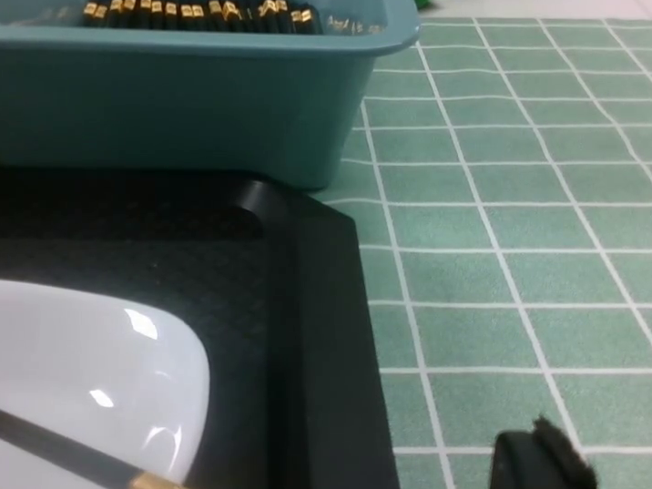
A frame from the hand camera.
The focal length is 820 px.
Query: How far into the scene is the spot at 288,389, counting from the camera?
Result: 11.6 inches, roughly.
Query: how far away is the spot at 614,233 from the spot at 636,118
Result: ~4.9 inches
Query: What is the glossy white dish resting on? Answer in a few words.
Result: A black tray
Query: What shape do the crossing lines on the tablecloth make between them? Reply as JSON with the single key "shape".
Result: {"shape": "squares"}
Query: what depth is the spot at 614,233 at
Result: 15.9 inches.
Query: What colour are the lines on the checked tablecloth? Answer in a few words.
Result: White
